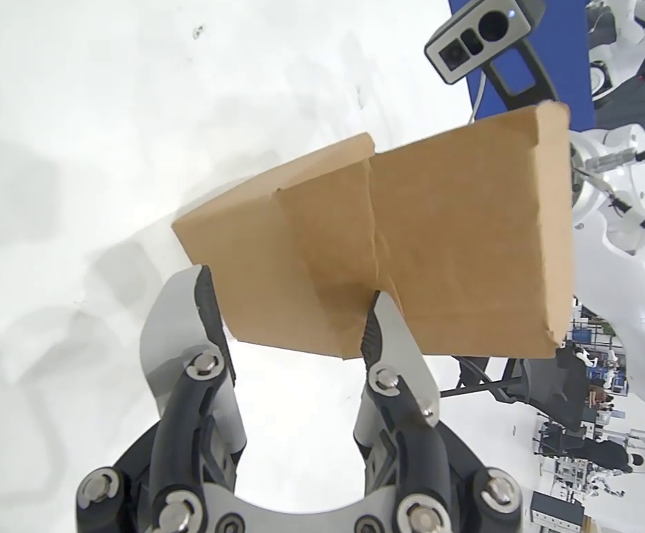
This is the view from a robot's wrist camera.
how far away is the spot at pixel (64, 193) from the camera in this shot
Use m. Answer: Looks like 0.134 m.
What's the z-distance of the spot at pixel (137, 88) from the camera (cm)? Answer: About 16.1 cm.
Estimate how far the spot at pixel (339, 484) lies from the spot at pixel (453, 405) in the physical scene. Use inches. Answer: About 100.3 in.
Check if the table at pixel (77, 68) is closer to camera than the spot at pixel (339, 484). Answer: Yes
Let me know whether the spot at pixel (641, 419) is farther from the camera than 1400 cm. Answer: No
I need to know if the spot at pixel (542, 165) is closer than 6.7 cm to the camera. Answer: No
